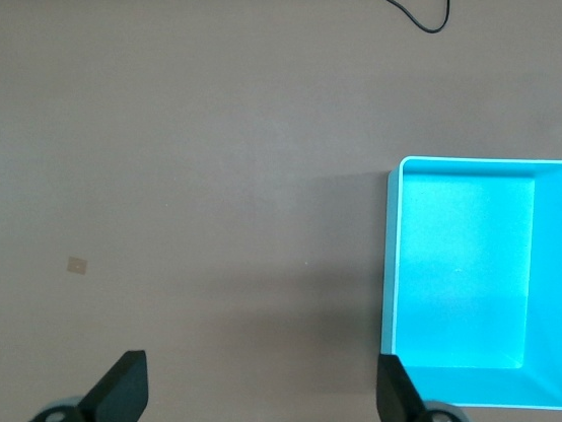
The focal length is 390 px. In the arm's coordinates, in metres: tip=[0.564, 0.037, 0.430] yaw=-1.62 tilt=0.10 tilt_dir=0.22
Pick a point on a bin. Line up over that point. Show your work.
Bin: at (391, 279)
Spot straight below the gripper: (289, 254)
Error right in the image ≈ 0.139 m
Error up in the image ≈ -0.029 m
Image right, in the arm's axes = (cos(yaw), sin(yaw)) = (cos(-1.62), sin(-1.62)) = (-0.049, -0.999)
Image up, in the arm's axes = (-sin(yaw), cos(yaw)) = (0.999, -0.049)
Move = error right × image right + error up × image up = 0.139 × (-0.049, -0.999) + (-0.029) × (0.999, -0.049) = (-0.036, -0.137) m
Goal = tip + move = (0.564, 0.037) + (-0.036, -0.137) = (0.528, -0.100) m
Length of the move = √((-0.036)² + (-0.137)²) = 0.142 m
Lined up before the move (within 0.02 m)? 0.142 ≥ 0.02, so no
